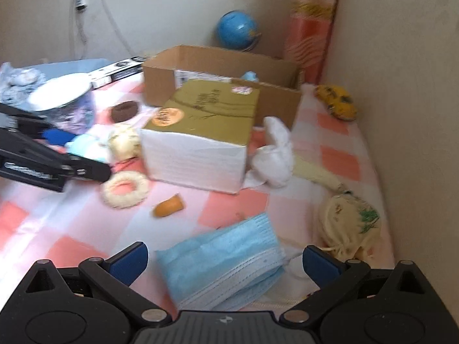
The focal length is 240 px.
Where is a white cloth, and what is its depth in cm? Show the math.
Location: (273, 161)
Opposite edges: (255, 151), (293, 163)
Apparent size = √((293 − 255)² + (163 − 151)²) = 40 px
Physical size ≈ 4.1 cm
Depth = focal length × physical size ÷ apparent size = 240 × 4.1 ÷ 40 = 24.6 cm
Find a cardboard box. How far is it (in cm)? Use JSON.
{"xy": [177, 72], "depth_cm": 29.2}
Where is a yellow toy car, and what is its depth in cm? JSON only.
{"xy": [339, 103], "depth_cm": 36.9}
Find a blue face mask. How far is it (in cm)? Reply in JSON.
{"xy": [222, 269], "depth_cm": 14.4}
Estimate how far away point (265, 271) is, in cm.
14.7
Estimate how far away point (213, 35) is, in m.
1.137
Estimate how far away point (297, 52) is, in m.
0.753
